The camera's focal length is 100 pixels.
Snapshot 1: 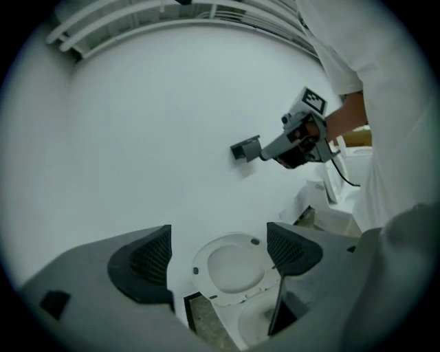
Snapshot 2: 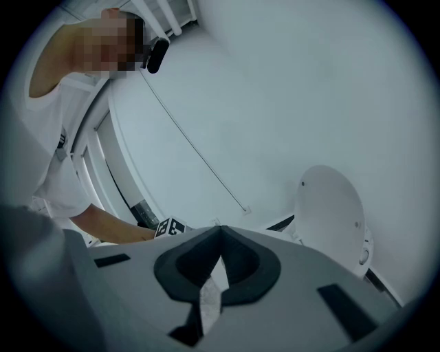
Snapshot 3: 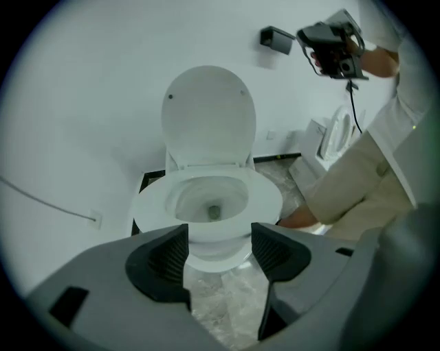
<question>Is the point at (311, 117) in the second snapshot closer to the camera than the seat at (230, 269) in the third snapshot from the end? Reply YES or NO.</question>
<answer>NO</answer>
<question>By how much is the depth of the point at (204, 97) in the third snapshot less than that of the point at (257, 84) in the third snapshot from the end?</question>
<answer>16.2 in</answer>
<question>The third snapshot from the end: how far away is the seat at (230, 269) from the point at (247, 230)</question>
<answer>16.6 in</answer>
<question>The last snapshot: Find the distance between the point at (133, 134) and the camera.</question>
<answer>23.3 in</answer>
